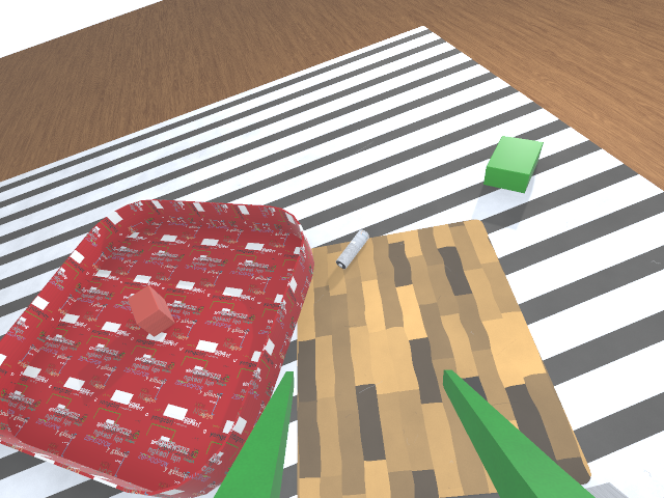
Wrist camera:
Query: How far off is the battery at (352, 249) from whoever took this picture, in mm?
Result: 414 mm, roughly.
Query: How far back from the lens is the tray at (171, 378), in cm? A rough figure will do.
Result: Estimated at 37 cm.
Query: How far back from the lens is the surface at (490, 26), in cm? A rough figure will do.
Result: I'd estimate 205 cm.
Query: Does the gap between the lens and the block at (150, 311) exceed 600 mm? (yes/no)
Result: no
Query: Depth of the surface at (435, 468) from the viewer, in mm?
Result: Around 284 mm.
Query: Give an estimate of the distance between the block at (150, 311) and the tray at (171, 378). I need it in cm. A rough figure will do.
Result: approx 7 cm
